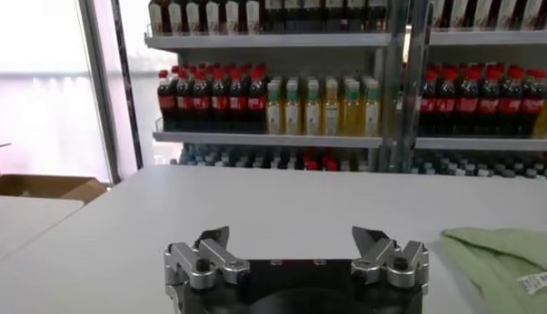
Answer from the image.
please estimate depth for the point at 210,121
Approximately 1.172 metres.
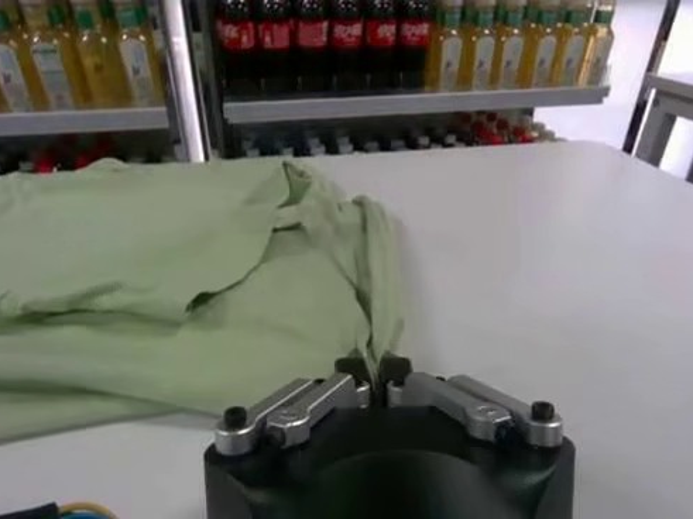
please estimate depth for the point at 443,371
Approximately 0.230 metres.
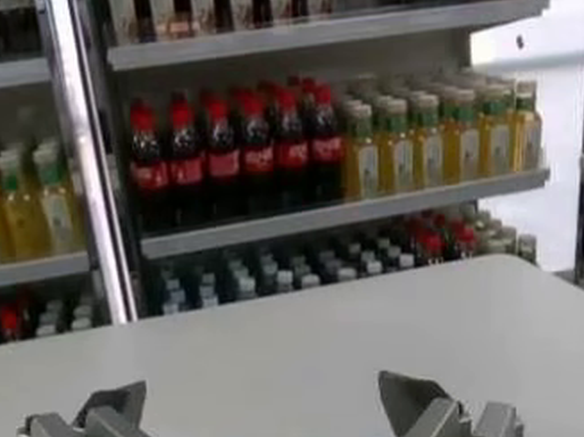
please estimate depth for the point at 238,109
Approximately 1.185 metres.
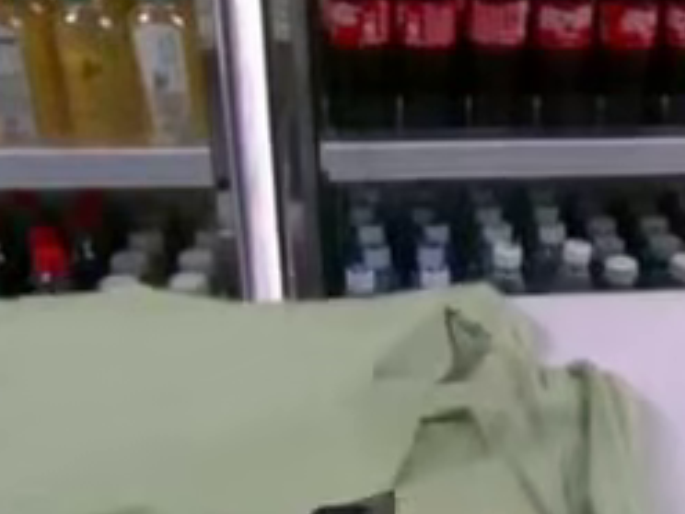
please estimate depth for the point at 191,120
Approximately 0.971 metres.
